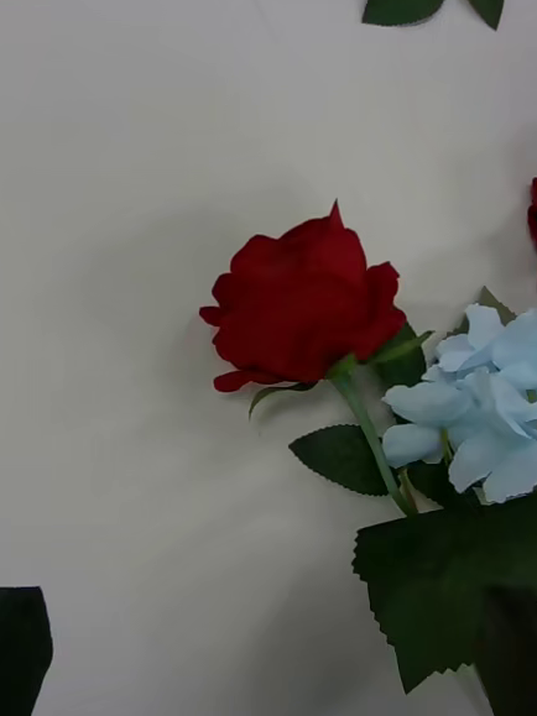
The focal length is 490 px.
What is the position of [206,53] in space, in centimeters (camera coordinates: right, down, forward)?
(-3.3, -16.3, 25.7)

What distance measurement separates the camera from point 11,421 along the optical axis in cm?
20.8

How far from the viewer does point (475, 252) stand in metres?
0.29

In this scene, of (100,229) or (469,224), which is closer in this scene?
(100,229)

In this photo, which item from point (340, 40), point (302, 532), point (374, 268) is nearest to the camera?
point (374, 268)

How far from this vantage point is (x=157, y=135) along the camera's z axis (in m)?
0.24

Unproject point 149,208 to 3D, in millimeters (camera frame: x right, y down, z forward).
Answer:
(-59, -74, 237)

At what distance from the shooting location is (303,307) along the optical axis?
0.18 m

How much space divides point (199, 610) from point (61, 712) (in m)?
0.07

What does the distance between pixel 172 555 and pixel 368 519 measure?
0.10m

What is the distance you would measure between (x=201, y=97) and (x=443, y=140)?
14.6 cm

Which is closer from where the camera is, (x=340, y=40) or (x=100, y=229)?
(x=100, y=229)

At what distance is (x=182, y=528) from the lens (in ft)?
0.72

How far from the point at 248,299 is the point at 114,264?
0.08 metres

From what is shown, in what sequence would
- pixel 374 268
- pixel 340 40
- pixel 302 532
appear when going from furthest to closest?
pixel 340 40
pixel 302 532
pixel 374 268

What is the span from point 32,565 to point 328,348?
0.15 m

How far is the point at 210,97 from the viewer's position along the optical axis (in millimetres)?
255

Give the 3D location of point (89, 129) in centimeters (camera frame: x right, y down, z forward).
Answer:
(-8.7, -11.2, 23.5)

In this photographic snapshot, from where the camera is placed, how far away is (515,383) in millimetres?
219

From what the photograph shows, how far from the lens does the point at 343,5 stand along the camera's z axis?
0.29 meters

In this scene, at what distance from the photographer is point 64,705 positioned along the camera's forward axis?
0.649 ft

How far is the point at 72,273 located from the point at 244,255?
0.289 ft

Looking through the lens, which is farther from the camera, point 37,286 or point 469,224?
point 469,224
